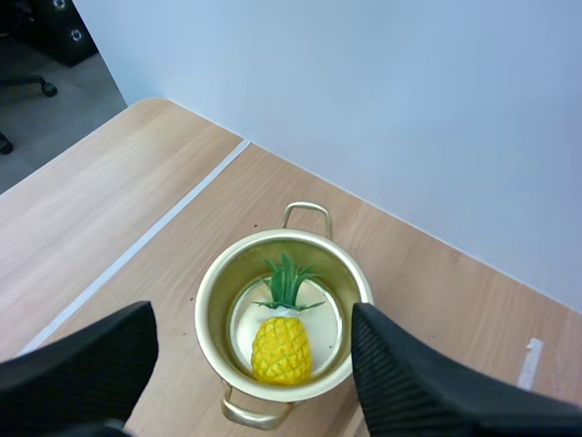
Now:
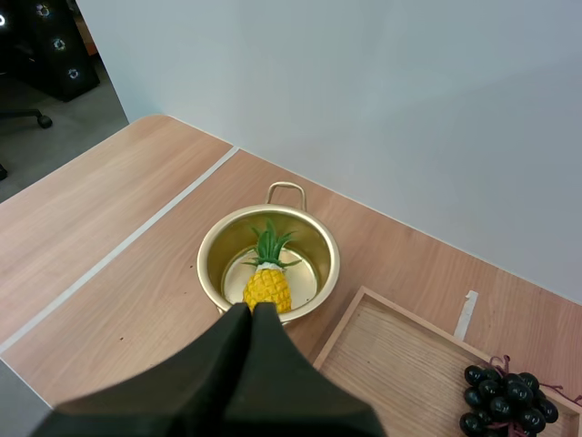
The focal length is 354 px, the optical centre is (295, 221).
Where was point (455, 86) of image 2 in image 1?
[554, 88]
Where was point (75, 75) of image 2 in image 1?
[78, 36]
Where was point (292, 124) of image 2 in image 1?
[315, 120]
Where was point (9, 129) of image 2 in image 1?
[13, 98]
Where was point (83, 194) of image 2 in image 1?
[68, 200]
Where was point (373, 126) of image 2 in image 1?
[422, 131]
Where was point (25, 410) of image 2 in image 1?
hidden
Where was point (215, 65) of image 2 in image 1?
[218, 43]
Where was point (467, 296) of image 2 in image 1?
[529, 346]
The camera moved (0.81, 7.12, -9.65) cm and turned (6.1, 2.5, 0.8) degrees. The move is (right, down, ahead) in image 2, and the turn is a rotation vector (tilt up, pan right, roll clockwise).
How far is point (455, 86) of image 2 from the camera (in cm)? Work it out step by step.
Match in image 1: (554, 88)
Lens distortion: small
With the camera's turn undone = (554, 88) rotated by (-6.1, -2.5, -0.8) degrees = (522, 129)
Parallax in x = 522 - 455 = 67 px
Pixels from centre = 522 - 295 = 227 px
Depth = (focal length * move right - pixels from centre * move ahead) / parallax = (354 * 0.81 - 227 * (-9.65)) / 67 = (286.74 - (-2190.55)) / 67 = 2477.29 / 67 = 37.0 cm
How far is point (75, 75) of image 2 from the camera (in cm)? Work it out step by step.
Match in image 1: (78, 36)
Lens distortion: small
With the camera's turn undone = (78, 36) rotated by (-6.1, -2.5, -0.8) degrees = (65, 80)
Parallax in x = 65 - 75 = -10 px
Pixels from centre = 65 - 295 = -230 px
Depth = (focal length * move right - pixels from centre * move ahead) / parallax = (354 * 0.81 - (-230) * (-9.65)) / (-10) = (286.74 - 2219.5) / (-10) = -1932.76 / (-10) = 193.3 cm
